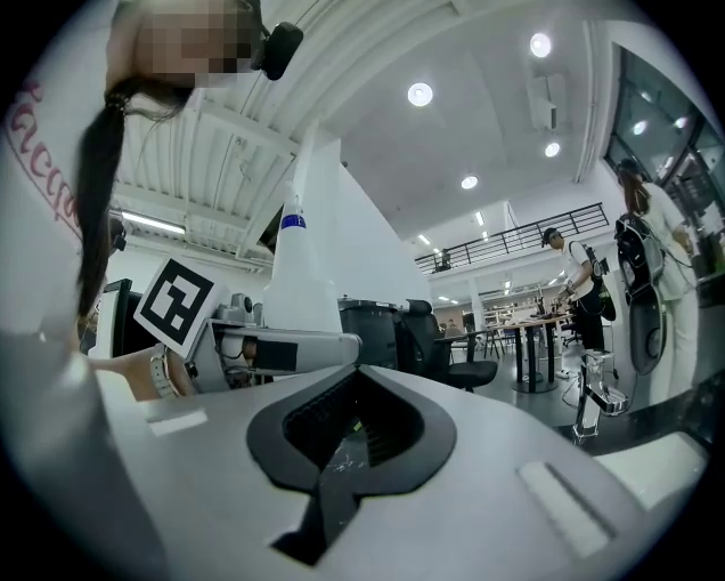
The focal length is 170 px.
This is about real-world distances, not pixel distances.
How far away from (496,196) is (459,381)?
6.56m

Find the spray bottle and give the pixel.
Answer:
(310, 256)

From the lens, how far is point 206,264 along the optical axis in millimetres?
2991

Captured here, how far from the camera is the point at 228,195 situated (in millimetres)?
1792

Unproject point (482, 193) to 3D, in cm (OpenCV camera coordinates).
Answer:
(409.5, -328.8, 469.0)

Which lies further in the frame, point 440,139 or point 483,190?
point 483,190

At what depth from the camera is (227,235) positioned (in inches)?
105.01

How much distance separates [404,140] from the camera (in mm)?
3601

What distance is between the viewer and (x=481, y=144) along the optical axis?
317.0cm

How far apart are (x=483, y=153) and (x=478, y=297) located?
423.2cm

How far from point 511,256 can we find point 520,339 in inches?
139.78

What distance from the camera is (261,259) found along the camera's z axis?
3338 mm

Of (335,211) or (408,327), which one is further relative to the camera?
(408,327)

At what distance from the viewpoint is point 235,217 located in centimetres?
221.6

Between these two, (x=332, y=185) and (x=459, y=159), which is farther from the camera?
(x=459, y=159)

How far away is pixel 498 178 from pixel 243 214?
6.79 metres

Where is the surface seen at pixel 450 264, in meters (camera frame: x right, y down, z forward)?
(3.164, -0.934, 5.737)

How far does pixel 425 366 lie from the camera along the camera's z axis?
121.7 cm
